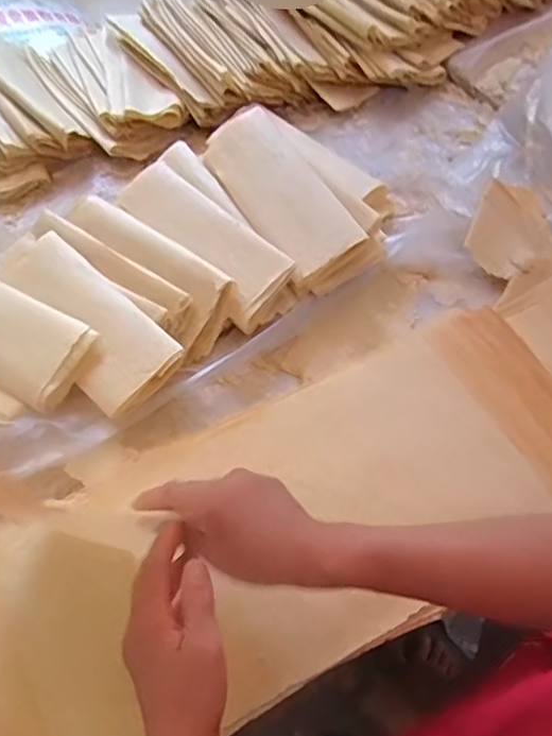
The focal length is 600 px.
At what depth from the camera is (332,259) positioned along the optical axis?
0.709 metres

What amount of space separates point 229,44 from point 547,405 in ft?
2.403

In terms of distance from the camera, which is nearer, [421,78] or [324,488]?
[324,488]

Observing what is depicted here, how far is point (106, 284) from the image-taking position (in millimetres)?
732

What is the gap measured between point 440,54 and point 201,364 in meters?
0.657

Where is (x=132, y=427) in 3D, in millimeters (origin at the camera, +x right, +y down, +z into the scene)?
(-153, 67, 651)

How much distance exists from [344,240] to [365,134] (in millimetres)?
313

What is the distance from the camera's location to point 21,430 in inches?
25.00

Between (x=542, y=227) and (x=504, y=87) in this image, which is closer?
(x=542, y=227)

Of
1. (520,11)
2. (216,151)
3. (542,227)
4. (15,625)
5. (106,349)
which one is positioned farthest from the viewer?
(520,11)

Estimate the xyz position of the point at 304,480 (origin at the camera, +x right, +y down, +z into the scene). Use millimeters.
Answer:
(30, 119, 614)

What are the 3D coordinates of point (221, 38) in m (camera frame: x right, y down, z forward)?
(-0.080, -0.494, 1.012)

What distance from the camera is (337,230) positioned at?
0.735 meters

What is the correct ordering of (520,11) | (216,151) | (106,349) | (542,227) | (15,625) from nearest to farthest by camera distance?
1. (15,625)
2. (106,349)
3. (542,227)
4. (216,151)
5. (520,11)

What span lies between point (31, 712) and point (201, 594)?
0.258 metres

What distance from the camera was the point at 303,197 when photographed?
75.9 centimetres

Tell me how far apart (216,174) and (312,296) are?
23.8 cm

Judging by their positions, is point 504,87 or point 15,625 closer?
point 15,625

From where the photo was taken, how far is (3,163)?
2.964 feet

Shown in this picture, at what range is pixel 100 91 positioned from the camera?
992mm

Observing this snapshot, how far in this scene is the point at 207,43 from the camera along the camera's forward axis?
3.298ft

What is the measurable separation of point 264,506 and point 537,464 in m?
0.346

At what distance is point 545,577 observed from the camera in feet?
1.145
